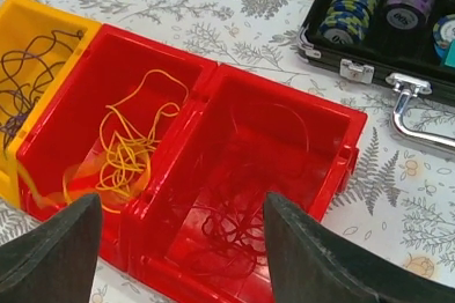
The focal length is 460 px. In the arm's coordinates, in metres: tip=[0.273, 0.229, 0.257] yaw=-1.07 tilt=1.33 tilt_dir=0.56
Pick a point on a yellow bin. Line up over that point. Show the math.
Yellow bin: pixel (24, 24)
Where the gripper would land: (260, 298)
Error right in the image ≈ -0.214 m
Error up in the image ≈ 0.267 m
Image right, in the arm's axes = (cos(yaw), sin(yaw)) = (cos(-1.07), sin(-1.07)) = (0.480, -0.877)
Image up, in the arm's axes = (-sin(yaw), cos(yaw)) = (0.877, 0.480)
Move = error right × image right + error up × image up = -0.214 × (0.480, -0.877) + 0.267 × (0.877, 0.480) = (0.131, 0.316) m
Target = tip + move = (0.273, 0.229) + (0.131, 0.316) = (0.404, 0.545) m
Length of the move = √(0.131² + 0.316²) = 0.342 m
Lined up already (within 0.02 m)? 0.342 ≥ 0.02, so no
